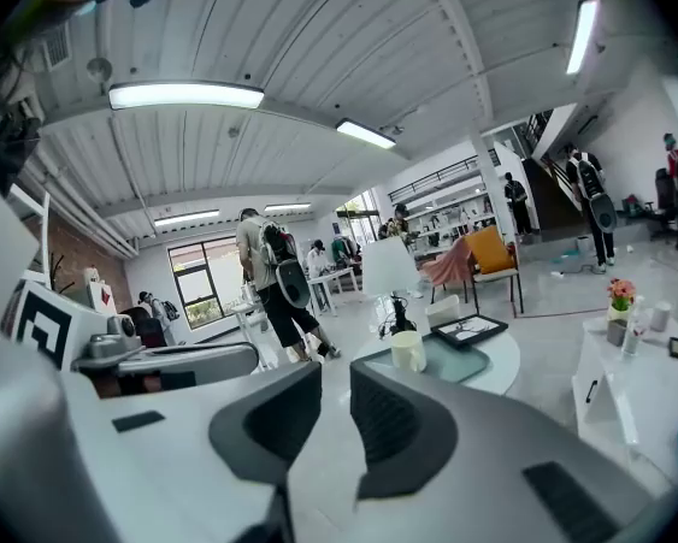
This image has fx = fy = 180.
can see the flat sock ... 0
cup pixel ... (408,350)
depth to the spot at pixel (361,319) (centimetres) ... 278
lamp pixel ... (388,273)
